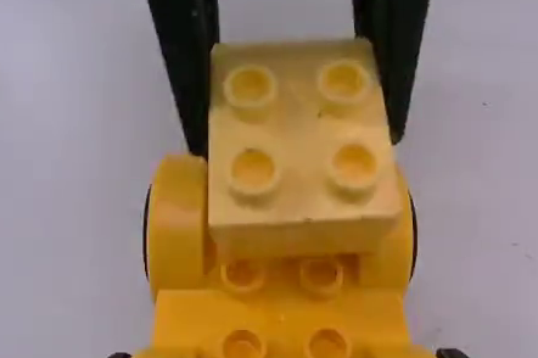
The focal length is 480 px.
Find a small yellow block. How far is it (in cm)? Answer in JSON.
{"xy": [303, 174], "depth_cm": 8.3}
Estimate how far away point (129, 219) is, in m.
0.132
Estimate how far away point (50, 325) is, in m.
0.113
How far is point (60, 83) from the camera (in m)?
0.165
